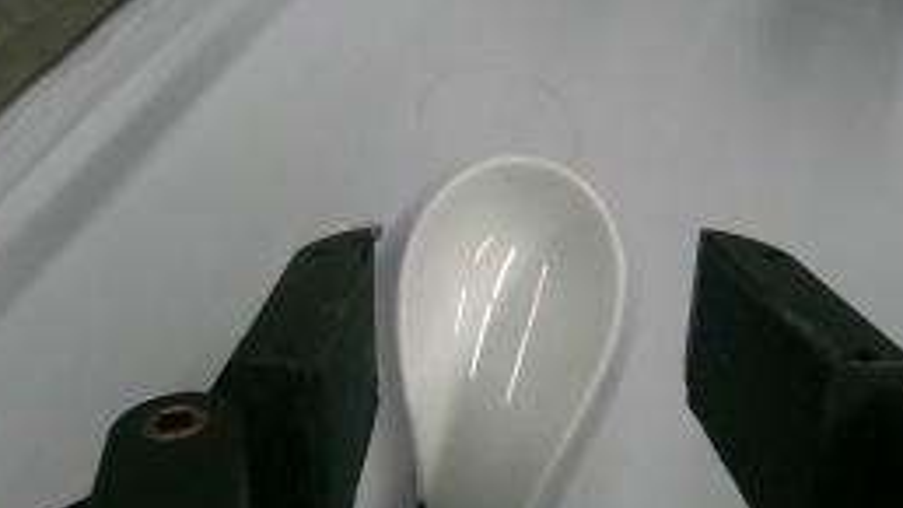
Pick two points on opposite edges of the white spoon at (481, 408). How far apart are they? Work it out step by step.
Real size ≈ 3.6 cm
Edges: (407, 408), (589, 408)
Size in pixels = 589 - 407 = 182 px
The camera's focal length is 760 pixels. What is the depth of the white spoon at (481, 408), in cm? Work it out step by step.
Depth = focal length * real size / size in pixels = 760 * 3.6 / 182 = 15.0 cm
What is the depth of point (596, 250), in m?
0.17
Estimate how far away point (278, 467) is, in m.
0.07
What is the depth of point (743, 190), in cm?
18.8
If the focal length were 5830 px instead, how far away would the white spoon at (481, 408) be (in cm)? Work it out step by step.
Depth = focal length * real size / size in pixels = 5830 * 3.6 / 182 = 115.3 cm
